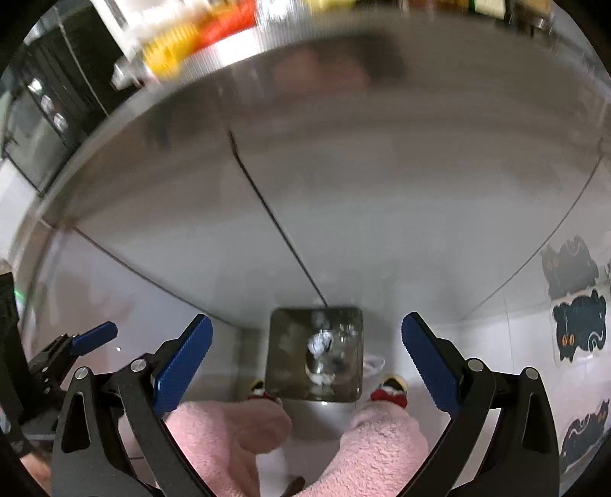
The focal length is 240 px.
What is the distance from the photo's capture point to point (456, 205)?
0.181m

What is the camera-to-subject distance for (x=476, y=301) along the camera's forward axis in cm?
42.6

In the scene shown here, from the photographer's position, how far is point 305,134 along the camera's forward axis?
14.2 centimetres

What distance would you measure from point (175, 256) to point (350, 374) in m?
0.370

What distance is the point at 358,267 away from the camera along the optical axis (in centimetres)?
30.7

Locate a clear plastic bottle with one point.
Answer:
[330, 357]

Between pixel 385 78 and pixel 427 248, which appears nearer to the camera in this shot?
pixel 385 78

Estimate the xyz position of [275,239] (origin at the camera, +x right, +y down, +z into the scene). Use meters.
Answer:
(-0.033, -0.013, 0.263)

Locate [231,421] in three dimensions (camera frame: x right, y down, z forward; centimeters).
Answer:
(-15.2, 35.6, 38.0)

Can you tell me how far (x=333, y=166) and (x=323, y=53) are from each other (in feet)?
0.293

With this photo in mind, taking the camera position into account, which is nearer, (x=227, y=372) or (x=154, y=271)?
(x=154, y=271)

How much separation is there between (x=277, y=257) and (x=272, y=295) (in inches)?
6.22

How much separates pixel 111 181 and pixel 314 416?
80.9 centimetres

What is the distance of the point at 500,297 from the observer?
1.338 feet

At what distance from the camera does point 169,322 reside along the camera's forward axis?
494 millimetres

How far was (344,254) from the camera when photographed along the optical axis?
0.919 feet

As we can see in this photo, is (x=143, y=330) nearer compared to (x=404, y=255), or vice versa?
(x=404, y=255)

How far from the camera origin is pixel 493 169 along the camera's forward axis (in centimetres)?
13.6
